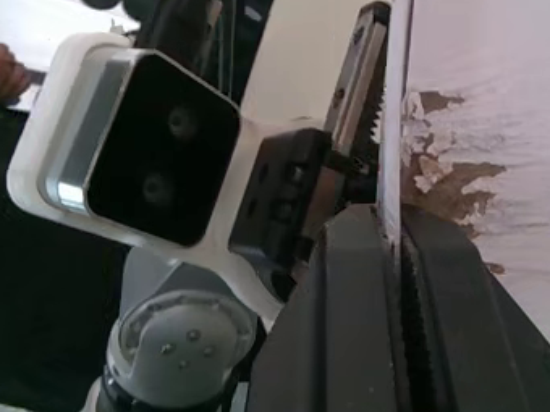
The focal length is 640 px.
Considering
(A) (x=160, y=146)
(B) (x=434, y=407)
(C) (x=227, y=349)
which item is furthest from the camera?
(C) (x=227, y=349)

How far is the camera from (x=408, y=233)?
0.081 metres

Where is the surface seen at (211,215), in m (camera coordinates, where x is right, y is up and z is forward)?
(-0.017, -0.002, 0.180)

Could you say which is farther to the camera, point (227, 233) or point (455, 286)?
point (227, 233)

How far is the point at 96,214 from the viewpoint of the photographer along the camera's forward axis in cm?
15.5

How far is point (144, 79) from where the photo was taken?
0.156 meters

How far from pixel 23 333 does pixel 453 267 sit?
0.992m

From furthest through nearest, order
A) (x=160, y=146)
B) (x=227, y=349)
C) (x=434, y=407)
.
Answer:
(x=227, y=349), (x=160, y=146), (x=434, y=407)

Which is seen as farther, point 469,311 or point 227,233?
point 227,233

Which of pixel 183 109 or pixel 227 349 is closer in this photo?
pixel 183 109

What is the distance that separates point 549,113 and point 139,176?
97 mm

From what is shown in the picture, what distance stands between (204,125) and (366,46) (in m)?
0.049

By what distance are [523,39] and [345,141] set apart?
5.2cm

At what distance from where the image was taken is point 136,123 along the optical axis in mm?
157

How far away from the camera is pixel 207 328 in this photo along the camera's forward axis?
0.264 m

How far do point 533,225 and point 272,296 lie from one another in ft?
0.270

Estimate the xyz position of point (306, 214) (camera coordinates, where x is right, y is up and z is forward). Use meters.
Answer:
(0.008, -0.002, 0.153)

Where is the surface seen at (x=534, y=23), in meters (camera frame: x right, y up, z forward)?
(0.053, 0.037, 0.124)

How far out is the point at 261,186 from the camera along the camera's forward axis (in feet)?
0.565

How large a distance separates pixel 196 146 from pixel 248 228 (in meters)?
0.026

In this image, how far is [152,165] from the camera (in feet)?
0.536

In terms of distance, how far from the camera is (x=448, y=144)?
113 millimetres

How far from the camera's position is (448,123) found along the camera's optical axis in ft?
0.373
